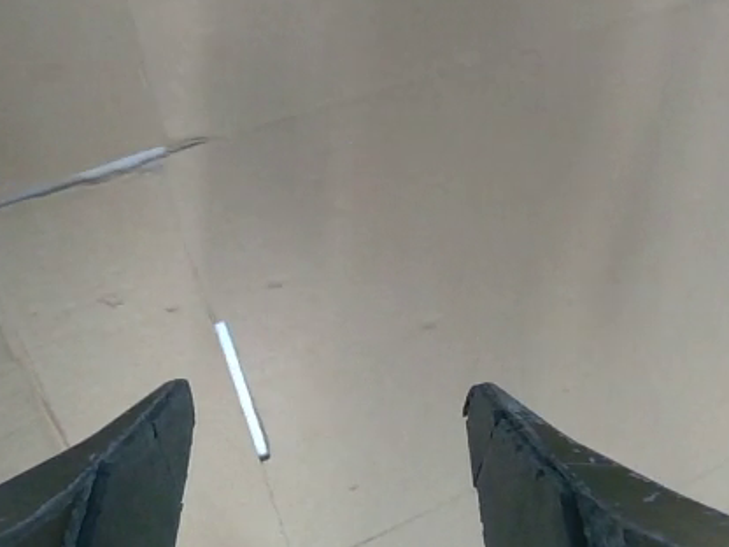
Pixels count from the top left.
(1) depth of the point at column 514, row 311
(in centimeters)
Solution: 29.1
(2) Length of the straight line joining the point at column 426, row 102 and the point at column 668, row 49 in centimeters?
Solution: 11.2
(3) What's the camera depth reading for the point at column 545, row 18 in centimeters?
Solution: 26.2
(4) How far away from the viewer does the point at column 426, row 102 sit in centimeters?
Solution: 25.1
